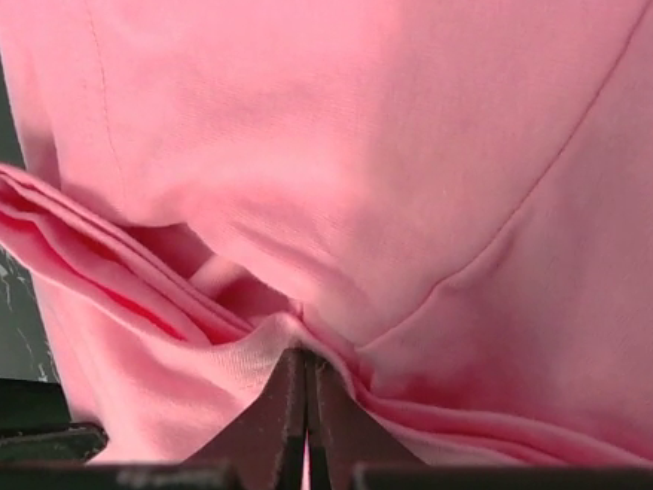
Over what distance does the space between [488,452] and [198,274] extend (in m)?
0.08

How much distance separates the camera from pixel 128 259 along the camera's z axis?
0.510 ft

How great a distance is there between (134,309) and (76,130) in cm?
5.0

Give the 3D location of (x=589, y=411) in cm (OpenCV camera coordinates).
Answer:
(4.8, 3.0, 10.4)

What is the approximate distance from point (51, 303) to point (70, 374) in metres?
0.04

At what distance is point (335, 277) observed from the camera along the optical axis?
0.391ft

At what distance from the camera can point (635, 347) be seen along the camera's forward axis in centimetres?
9.5

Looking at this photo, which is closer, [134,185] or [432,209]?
[432,209]

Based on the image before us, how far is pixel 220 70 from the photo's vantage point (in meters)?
0.12

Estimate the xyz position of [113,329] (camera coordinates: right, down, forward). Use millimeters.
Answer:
(-64, 26, 172)

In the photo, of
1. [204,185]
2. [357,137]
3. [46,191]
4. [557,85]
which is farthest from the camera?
[46,191]

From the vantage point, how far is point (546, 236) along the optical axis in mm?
97

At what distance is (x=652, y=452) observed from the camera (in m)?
0.10

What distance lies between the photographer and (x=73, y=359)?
0.20 metres

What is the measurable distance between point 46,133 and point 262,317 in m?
0.08

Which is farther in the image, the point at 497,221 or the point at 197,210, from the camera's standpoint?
the point at 197,210

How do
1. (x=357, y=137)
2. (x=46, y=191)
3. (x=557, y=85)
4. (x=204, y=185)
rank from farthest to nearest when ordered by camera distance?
(x=46, y=191)
(x=204, y=185)
(x=357, y=137)
(x=557, y=85)

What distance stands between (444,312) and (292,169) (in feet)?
0.14

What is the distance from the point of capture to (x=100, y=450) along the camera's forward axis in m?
0.23

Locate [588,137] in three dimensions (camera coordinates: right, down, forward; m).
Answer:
(0.039, -0.016, 0.089)

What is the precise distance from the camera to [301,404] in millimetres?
105

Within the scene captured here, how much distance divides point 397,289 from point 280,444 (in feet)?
0.14

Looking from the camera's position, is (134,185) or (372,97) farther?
(134,185)
